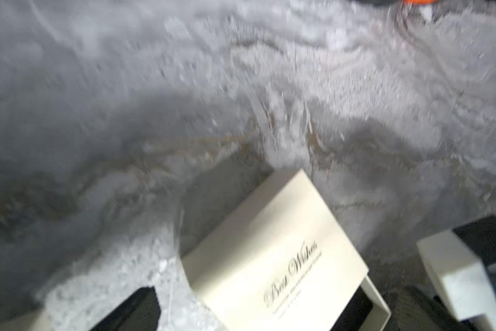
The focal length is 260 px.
### Please estimate how far the box at (276, 271) lies ahead of the gripper tips along its pointing axis.
(A) 1.1 cm (B) 1.9 cm (C) 3.3 cm (D) 0.7 cm
(C)

### Give the lateral move that would center the gripper on the box at (276, 271).
left 0.2 cm

